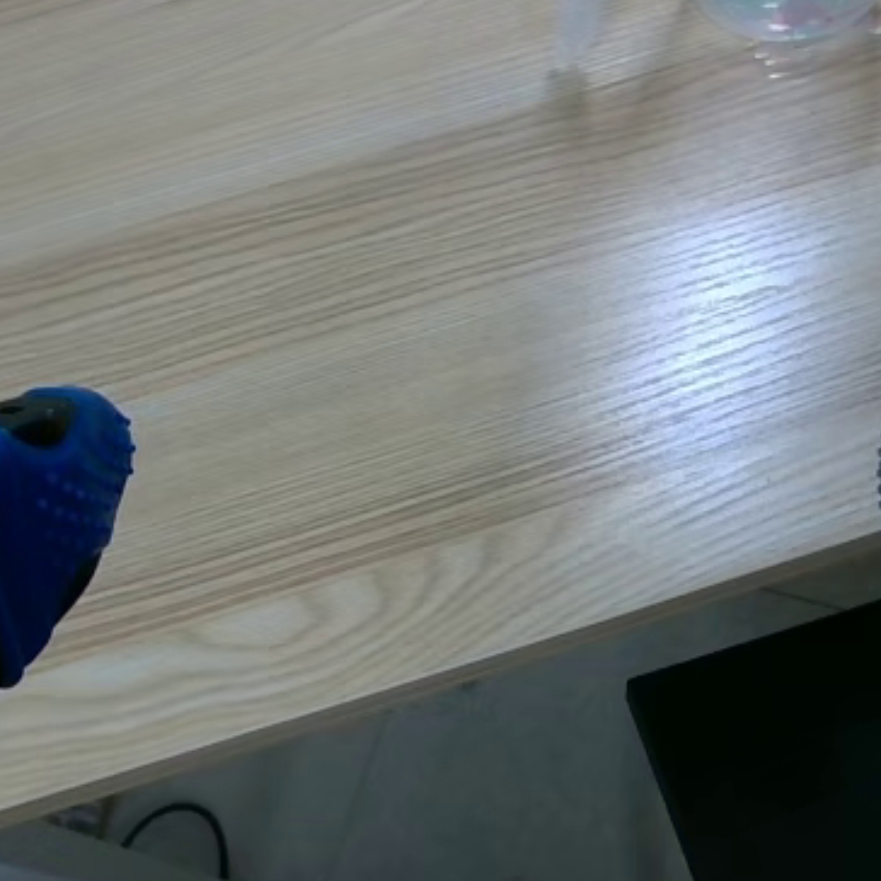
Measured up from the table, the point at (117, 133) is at 0.0 inches.
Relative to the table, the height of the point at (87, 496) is 6.9 inches.
